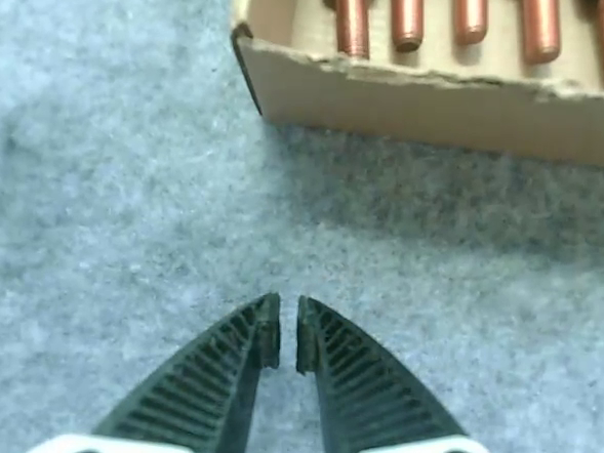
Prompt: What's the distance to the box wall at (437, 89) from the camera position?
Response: 9.8 cm

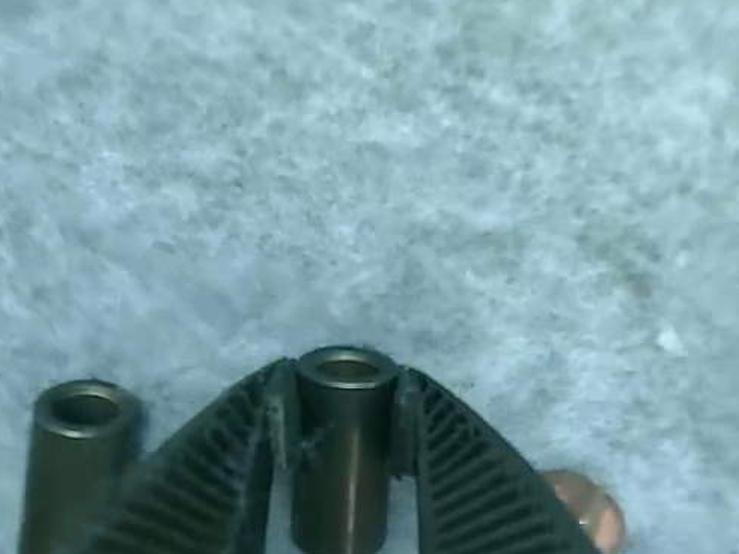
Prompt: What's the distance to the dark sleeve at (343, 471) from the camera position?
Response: 11.4 cm

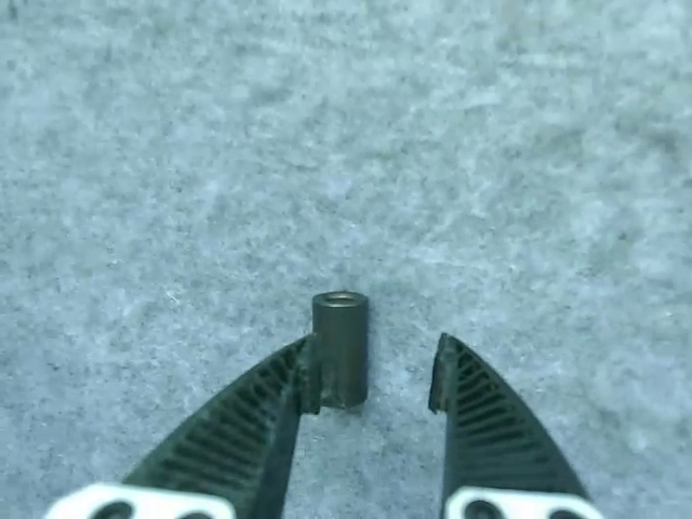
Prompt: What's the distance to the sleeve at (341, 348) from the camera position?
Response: 14.9 cm

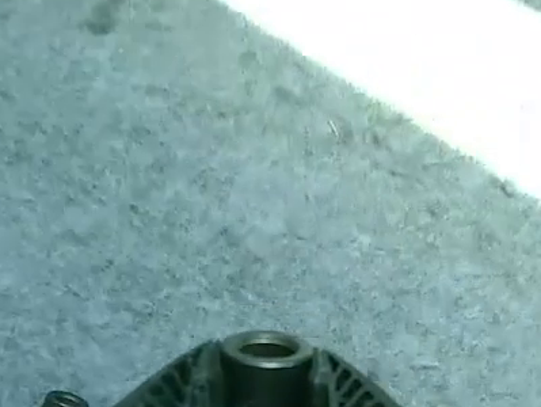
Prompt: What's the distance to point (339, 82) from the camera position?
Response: 27.7 cm

